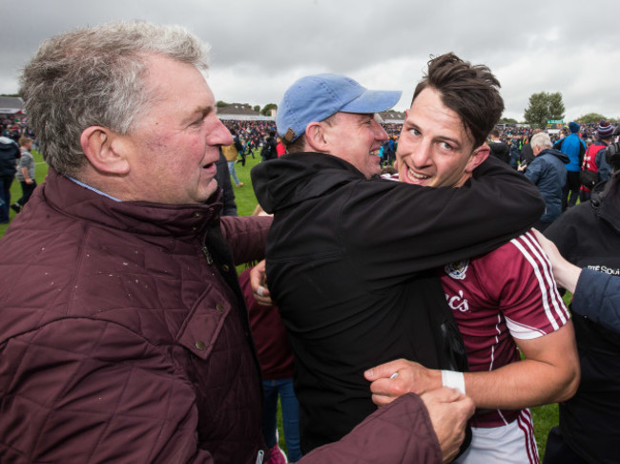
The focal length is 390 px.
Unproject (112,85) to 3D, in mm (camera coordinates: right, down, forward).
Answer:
(-679, -502, 1335)

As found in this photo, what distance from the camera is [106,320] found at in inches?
41.3

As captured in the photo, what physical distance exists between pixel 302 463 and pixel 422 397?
472mm

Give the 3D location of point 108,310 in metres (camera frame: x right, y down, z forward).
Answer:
(-0.56, 0.22, 1.08)

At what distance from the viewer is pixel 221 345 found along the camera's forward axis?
1383mm

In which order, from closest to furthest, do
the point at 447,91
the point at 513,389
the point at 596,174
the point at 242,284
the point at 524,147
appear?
the point at 513,389, the point at 447,91, the point at 242,284, the point at 596,174, the point at 524,147

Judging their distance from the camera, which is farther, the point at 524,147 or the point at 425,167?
the point at 524,147

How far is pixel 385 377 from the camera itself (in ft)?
4.69

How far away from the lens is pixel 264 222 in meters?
2.72

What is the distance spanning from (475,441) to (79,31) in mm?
2513

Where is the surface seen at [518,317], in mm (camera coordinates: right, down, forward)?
(846, 347, 1580)

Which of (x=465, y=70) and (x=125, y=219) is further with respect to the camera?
(x=465, y=70)

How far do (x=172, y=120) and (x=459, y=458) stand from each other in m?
2.13

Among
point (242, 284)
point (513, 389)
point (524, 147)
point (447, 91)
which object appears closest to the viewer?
point (513, 389)

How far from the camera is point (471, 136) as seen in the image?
199 centimetres

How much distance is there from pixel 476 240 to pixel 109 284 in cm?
122

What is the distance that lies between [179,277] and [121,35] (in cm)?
89

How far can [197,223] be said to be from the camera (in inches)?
59.6

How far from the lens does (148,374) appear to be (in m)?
1.05

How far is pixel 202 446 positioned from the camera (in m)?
1.30

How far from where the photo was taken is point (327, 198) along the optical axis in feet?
4.81

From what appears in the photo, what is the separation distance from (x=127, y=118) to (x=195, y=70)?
35 centimetres

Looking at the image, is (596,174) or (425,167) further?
(596,174)
